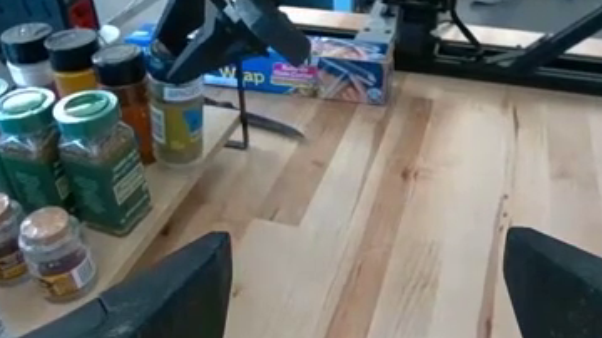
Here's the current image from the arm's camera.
If the green-lidded jar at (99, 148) were pushed directly away from the centre of the photo, which way would it move in the image, right or left?

Left

If the green-lidded jar were knocked straight sideways toward the closer of the photo's left and right edges, which edge would it head for, left or right?

Left

